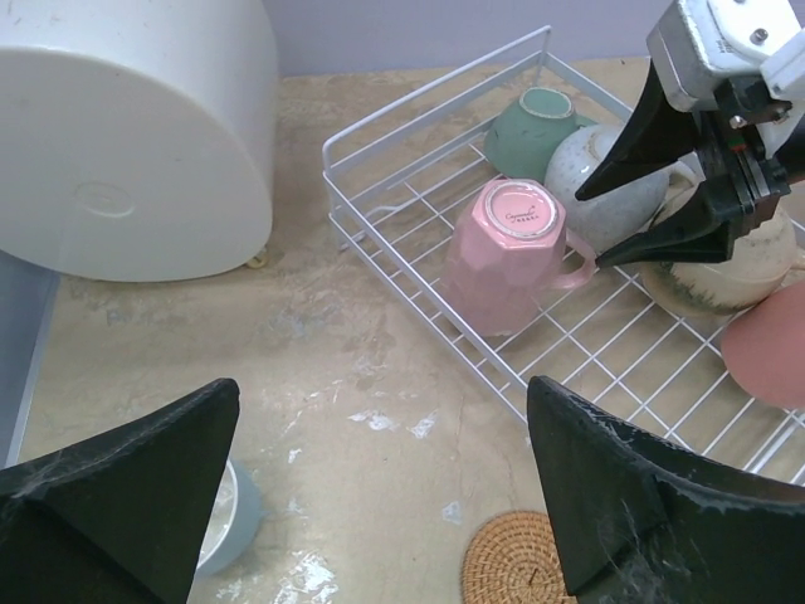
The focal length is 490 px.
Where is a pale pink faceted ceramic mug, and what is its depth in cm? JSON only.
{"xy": [510, 239], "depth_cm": 30.8}
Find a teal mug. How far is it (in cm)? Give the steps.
Position in the image: (523, 137)
Endpoints: (500, 172), (567, 96)
Size in the image = sqrt((567 - 500)^2 + (172 - 96)^2) = 101 px
Real size ≈ 8.9 cm
Depth = focal length * real size / size in the image = 490 * 8.9 / 101 = 43.2 cm
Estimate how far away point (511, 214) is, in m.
0.317
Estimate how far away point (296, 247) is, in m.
0.486
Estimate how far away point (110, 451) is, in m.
0.089
